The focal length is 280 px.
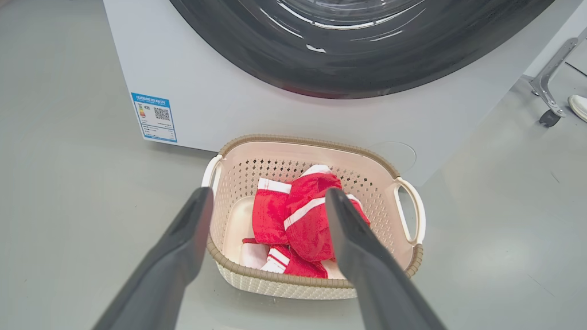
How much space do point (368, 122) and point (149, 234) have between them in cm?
39.6

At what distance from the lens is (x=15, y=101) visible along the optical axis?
54.2cm

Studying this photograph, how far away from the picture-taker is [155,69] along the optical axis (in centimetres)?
40.1

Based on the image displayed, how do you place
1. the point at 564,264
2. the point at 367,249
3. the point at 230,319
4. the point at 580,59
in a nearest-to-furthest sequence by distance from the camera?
the point at 367,249 → the point at 230,319 → the point at 564,264 → the point at 580,59

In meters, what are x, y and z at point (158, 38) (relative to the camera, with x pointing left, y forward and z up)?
(0.183, 0.360, 0.172)

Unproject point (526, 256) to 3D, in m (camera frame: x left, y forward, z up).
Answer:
(-0.456, 0.569, -0.179)

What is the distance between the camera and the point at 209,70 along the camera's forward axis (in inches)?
15.58

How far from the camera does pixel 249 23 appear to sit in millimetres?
320

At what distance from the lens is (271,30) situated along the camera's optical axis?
328mm

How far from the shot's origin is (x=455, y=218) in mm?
590

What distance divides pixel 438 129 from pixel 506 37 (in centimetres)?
17.8

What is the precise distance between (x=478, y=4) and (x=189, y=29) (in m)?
0.334

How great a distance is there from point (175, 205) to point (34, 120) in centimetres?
36.8

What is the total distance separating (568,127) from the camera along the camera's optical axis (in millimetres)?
942

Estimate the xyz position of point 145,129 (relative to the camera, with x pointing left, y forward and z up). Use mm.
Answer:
(277, 504, 65)

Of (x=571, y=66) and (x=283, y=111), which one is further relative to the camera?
(x=571, y=66)

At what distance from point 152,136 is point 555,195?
941 mm

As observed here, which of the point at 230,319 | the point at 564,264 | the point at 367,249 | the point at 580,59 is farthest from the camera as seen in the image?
the point at 580,59

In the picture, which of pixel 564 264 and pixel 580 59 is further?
pixel 580 59

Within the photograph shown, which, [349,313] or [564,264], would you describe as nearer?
[349,313]

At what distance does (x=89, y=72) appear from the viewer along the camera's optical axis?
638mm

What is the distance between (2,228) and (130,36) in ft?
1.179

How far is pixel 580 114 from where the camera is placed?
102.0 cm
